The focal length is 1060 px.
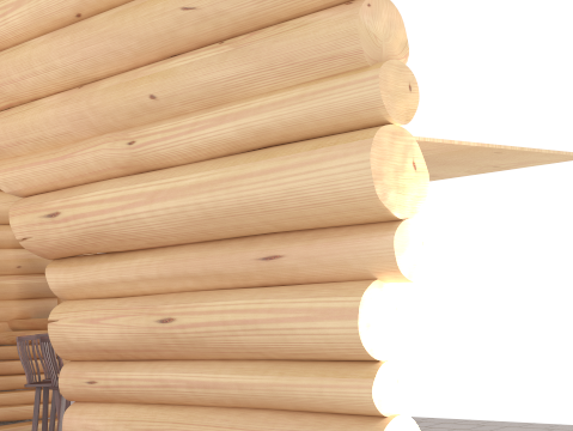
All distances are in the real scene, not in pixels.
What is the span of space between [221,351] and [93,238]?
1.44 meters

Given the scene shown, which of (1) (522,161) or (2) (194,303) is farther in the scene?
(1) (522,161)

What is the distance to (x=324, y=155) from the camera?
235 inches

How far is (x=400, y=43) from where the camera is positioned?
20.2 feet

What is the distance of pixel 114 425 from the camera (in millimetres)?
7208

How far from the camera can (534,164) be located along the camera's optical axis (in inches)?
551

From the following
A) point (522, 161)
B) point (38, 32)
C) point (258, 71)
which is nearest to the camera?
point (258, 71)

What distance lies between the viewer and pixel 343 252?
19.7 feet

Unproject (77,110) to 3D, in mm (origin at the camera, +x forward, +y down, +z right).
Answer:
(7552, -750, -1492)

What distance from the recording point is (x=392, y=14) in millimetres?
6136

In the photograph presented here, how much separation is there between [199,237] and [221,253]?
0.22 meters

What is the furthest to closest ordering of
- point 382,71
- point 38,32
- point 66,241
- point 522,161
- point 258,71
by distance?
point 522,161
point 38,32
point 66,241
point 258,71
point 382,71

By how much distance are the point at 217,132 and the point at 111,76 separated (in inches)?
52.5

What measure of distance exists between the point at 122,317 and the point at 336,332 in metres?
1.89

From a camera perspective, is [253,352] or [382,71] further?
[253,352]

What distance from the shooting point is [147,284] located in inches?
283

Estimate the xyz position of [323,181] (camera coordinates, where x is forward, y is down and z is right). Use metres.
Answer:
(5.96, -0.18, 0.20)

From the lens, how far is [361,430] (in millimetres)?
5813

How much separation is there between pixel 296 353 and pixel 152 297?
4.48 feet

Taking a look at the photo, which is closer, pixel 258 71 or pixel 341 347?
pixel 341 347

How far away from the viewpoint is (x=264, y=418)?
20.8 ft

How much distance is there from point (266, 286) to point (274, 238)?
0.32m

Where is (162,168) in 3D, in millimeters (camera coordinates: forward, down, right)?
(7167, -320, -838)
